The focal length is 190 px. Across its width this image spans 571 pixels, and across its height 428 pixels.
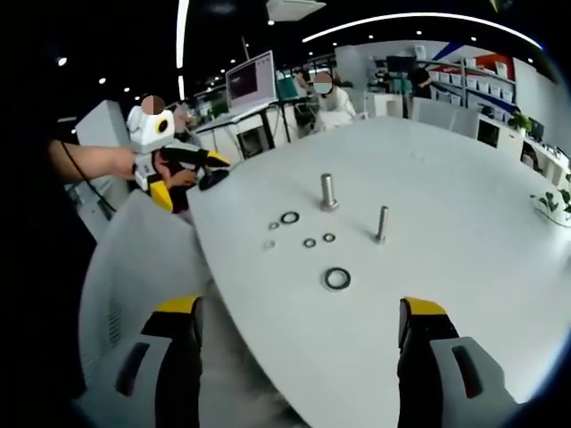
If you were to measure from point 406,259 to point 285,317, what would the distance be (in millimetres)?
173

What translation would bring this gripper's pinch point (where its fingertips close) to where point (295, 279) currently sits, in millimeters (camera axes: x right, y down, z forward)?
(1, 18, 113)

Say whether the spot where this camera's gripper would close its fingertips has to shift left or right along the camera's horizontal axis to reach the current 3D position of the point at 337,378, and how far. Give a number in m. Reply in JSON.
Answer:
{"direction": "right", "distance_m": 0.040}

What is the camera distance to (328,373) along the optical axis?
13.8cm

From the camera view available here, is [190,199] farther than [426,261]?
Yes

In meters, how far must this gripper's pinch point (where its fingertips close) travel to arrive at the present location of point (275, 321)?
0.095

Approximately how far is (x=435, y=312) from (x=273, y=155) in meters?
0.633

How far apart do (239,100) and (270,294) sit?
958mm

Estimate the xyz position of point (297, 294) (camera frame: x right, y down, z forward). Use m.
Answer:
(0.007, 0.094, 0.220)

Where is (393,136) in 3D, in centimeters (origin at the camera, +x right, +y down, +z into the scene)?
(38.5, -31.1, 60.5)

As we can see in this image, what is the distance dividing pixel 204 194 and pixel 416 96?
12.522ft

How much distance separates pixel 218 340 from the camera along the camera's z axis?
18.6cm

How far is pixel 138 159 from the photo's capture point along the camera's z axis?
0.746 feet

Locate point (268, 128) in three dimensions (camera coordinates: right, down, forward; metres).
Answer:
(-0.129, -0.481, 0.937)

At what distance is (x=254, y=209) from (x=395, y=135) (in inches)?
24.18

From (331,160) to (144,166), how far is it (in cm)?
44.8

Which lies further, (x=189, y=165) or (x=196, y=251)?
(x=196, y=251)

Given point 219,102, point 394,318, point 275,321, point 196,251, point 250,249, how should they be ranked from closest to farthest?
1. point 394,318
2. point 275,321
3. point 250,249
4. point 196,251
5. point 219,102

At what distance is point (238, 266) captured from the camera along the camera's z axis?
275mm

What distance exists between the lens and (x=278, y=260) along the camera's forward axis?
0.269 metres

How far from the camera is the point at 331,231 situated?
0.961 ft

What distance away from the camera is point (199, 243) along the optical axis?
34.8 cm

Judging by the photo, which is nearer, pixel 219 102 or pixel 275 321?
pixel 275 321

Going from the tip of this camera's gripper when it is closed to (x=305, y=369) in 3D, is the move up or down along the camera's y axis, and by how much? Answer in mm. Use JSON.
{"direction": "down", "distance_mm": 90}

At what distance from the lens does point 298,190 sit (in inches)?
16.11

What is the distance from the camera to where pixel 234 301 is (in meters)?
0.227

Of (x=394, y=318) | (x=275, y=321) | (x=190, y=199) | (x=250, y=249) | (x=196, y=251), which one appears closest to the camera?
(x=394, y=318)
